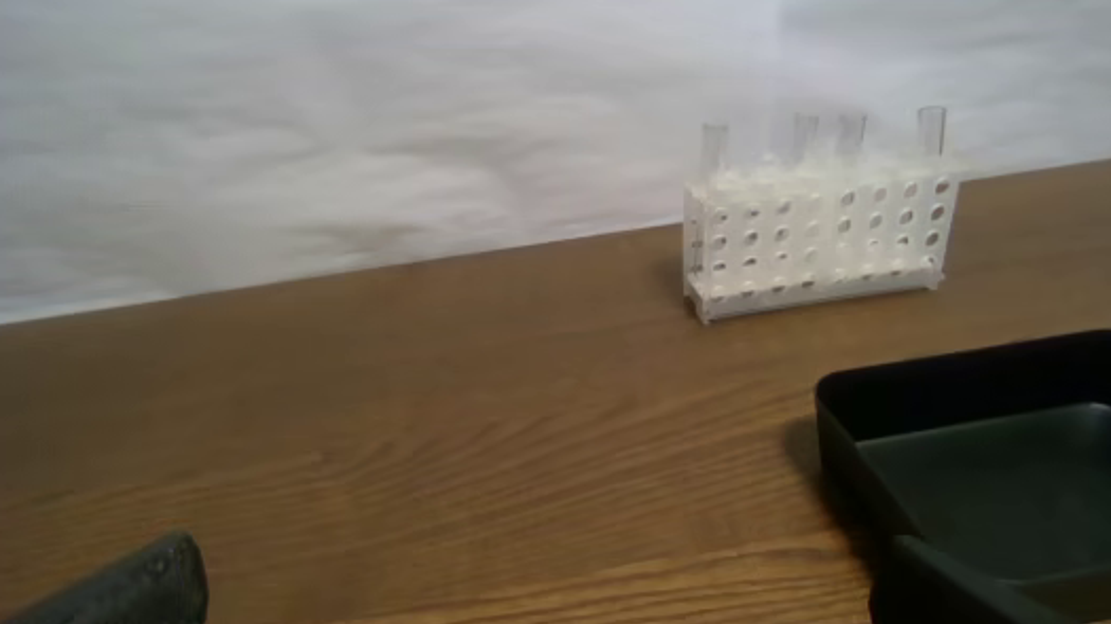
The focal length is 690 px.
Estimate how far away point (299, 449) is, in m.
0.417
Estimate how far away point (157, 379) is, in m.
0.507
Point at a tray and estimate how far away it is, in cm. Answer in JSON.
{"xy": [1029, 451], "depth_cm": 34.4}
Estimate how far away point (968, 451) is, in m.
0.350
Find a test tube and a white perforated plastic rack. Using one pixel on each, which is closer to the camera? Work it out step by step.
Test tube: at (932, 113), depth ~ 61.2 cm
White perforated plastic rack: at (817, 227), depth ~ 46.1 cm
Depths: 46.1 < 61.2
Answer: white perforated plastic rack
